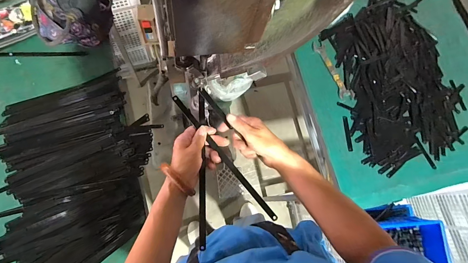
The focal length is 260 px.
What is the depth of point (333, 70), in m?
0.762
